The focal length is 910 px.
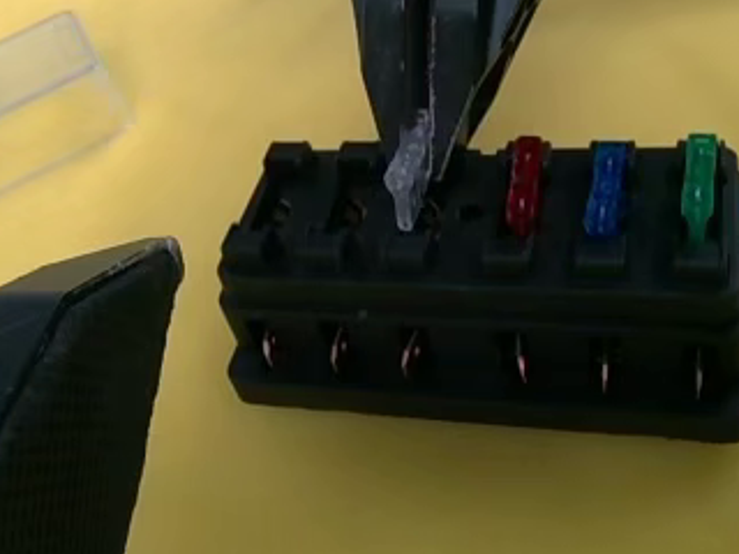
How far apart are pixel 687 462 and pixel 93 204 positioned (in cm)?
14.8

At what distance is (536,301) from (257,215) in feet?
0.17

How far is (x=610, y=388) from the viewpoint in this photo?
5.90 inches

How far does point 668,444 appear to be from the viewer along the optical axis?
0.489ft

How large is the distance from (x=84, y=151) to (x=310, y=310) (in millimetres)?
109

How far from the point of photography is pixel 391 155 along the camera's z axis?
6.02 inches

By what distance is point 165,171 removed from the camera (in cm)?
22.3

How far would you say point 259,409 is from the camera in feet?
0.58

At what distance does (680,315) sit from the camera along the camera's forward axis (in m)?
0.14

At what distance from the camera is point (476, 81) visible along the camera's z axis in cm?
14.5

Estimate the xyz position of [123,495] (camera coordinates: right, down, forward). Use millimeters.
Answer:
(-23, 20, 87)

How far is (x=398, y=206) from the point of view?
15.2cm

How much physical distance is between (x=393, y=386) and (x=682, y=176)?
0.199 feet

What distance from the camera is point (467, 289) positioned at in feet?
0.47

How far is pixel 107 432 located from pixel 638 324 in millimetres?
85

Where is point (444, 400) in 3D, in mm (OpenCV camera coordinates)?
(13, 21, 158)

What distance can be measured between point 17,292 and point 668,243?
9.7 cm

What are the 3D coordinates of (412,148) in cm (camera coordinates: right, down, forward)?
(0.7, -2.2, 15.1)
